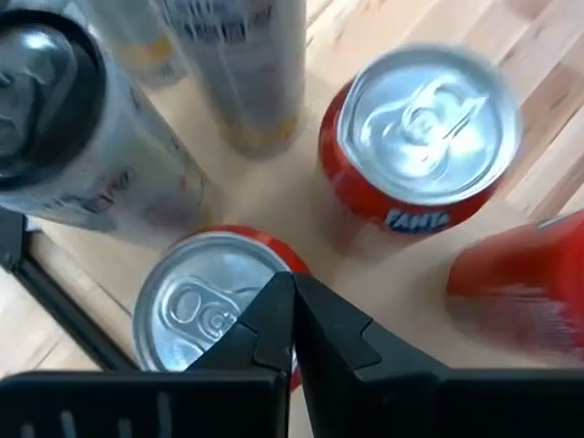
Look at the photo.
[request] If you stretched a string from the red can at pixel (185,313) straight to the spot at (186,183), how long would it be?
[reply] 2.7 inches
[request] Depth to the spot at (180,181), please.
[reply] 6.3 inches
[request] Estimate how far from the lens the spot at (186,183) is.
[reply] 6.6 inches
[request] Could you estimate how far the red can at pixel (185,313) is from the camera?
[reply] 4.6 inches
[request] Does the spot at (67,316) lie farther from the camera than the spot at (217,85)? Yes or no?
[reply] Yes
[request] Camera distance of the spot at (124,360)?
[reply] 14.5 inches
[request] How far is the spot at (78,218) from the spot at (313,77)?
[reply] 7.6 inches
